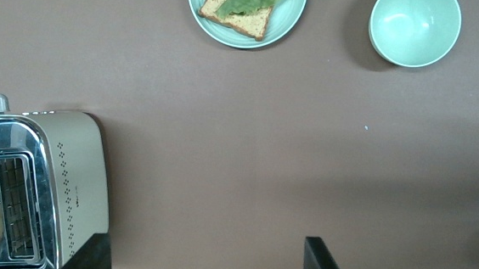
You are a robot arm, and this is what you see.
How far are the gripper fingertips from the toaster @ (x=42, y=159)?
Looks like 36.0 centimeters.

